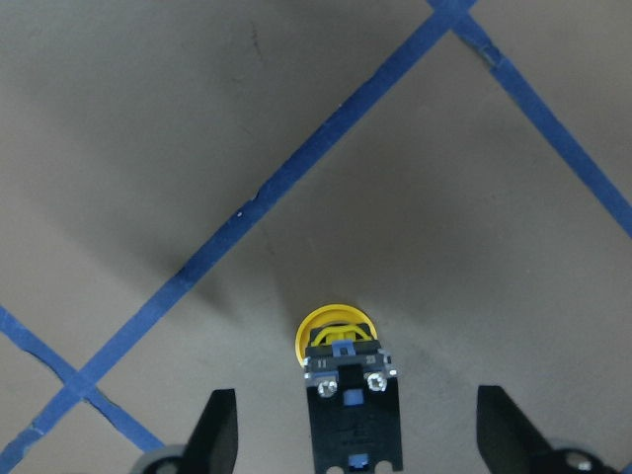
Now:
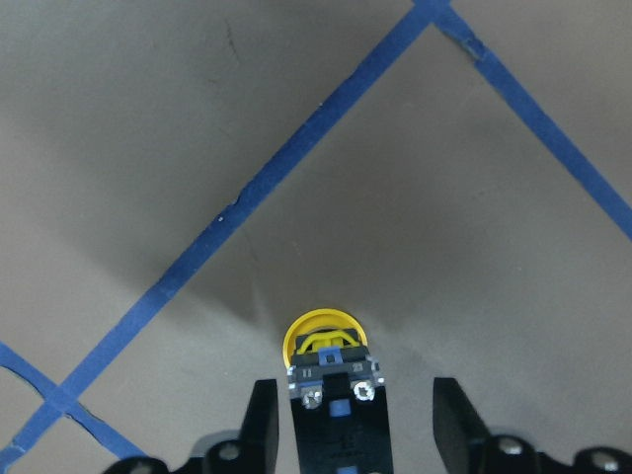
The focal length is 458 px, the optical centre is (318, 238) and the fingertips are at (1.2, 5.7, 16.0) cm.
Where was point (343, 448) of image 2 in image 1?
[355, 436]
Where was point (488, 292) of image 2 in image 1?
[496, 293]
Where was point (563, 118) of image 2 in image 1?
[575, 124]
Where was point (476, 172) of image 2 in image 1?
[488, 175]
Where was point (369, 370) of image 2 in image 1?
[382, 363]
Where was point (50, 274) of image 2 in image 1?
[73, 263]
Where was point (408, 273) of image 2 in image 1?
[419, 272]
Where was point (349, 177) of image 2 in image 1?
[364, 177]
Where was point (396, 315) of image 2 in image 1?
[405, 313]
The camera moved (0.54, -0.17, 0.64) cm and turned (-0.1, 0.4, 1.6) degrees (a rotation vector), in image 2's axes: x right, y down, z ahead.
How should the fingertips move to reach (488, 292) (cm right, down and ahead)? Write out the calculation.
Same point in image 1: (496, 293)
Lens distortion: small
Without the rotation = (496, 293) rotated by (0.1, -0.4, -1.6) degrees = (494, 287)
Disparity in x = 494 − 488 = 6 px, too small to triangulate
Depth ≈ 21.5 cm
Right of the camera = (x − centre x) × depth / focal length = (488 − 318) × 21.5 / 458 = 8.0 cm
Down from the camera = (y − centre y) × depth / focal length = (292 − 238) × 21.5 / 458 = 2.5 cm
From the fingertips = (right, down, depth) − fingertips = (8.0, 2.5, 21.5) − (1.2, 5.7, 16.0) = (6.8, -3.2, 5.5) cm
Between the fingers? no
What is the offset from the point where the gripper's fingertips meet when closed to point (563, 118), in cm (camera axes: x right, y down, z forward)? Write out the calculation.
Same point in image 1: (575, 124)
Lens distortion: small
Without the rotation = (575, 124) rotated by (0.1, -0.4, -1.6) degrees = (568, 117)
Disparity in x = 568 − 563 = 5 px, too small to triangulate
Depth ≈ 20.6 cm
Right of the camera = (x − centre x) × depth / focal length = (563 − 318) × 20.6 / 458 = 11.0 cm
Down from the camera = (y − centre y) × depth / focal length = (118 − 238) × 20.6 / 458 = -5.4 cm
From the fingertips = (right, down, depth) − fingertips = (11.0, -5.4, 20.6) − (1.2, 5.7, 16.0) = (9.8, -11.1, 4.6) cm
Between the fingers? no
